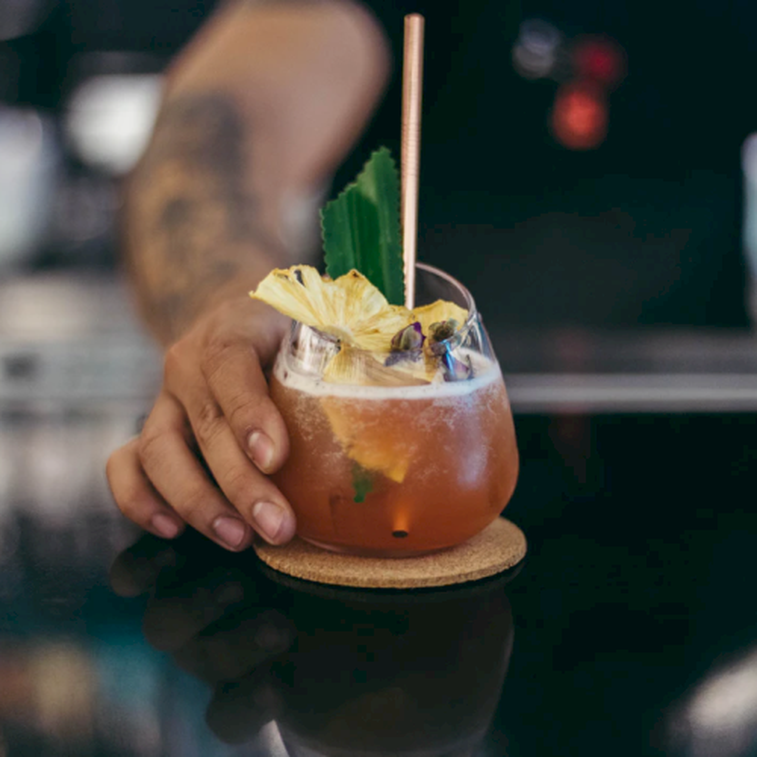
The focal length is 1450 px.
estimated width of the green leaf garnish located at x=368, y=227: 3.0 centimeters
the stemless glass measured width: 9.1 centimeters
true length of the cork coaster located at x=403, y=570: 9.6 centimeters
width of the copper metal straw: 0.6 centimeters
